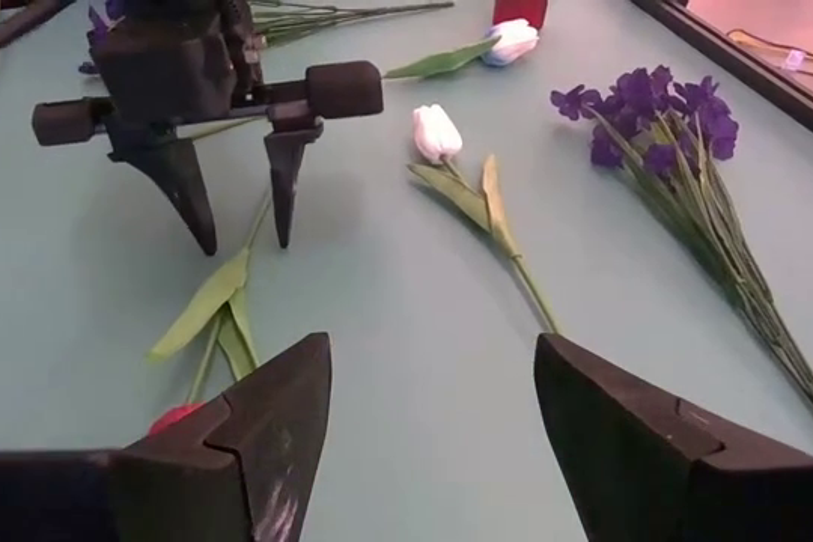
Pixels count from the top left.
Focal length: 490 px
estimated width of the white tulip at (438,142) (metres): 0.03
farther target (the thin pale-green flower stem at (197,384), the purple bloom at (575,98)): purple bloom
